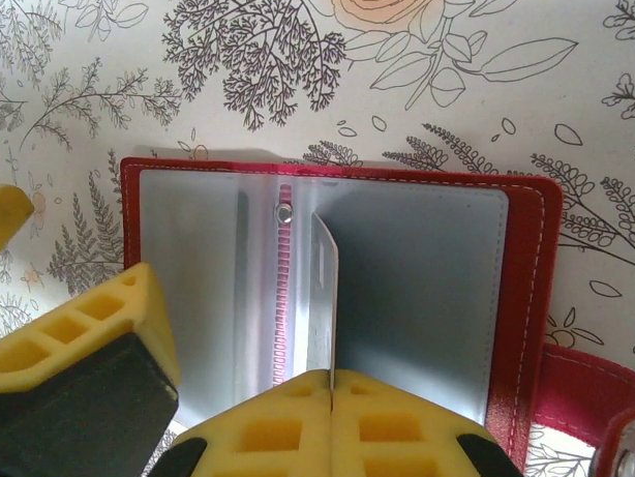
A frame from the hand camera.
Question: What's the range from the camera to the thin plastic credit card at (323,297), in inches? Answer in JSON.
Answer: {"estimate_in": 4.9}

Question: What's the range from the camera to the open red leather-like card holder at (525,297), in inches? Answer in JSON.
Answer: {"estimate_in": 3.8}

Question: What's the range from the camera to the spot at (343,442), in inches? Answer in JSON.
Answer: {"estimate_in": 2.4}

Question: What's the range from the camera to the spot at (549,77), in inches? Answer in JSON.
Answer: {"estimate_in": 3.6}

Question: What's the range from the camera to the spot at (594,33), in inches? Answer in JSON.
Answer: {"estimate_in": 3.4}

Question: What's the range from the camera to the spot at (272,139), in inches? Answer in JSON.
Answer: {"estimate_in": 5.3}

